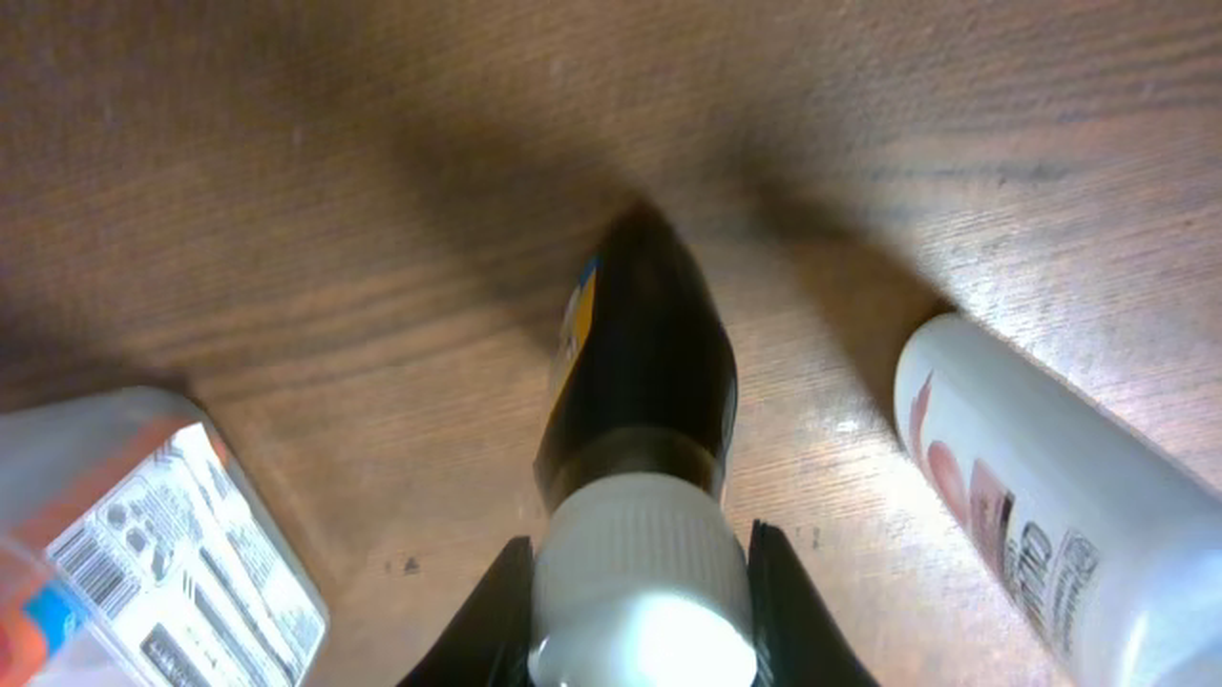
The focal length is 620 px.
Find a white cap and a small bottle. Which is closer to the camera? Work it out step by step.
White cap: pixel (642, 592), depth ≈ 6.9 cm
Small bottle: pixel (1089, 518), depth ≈ 10.5 cm
Comparison: 6.9 < 10.5
Closer to the camera: white cap
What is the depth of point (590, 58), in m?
0.148
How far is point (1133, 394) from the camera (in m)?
0.183
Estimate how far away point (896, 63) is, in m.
0.147
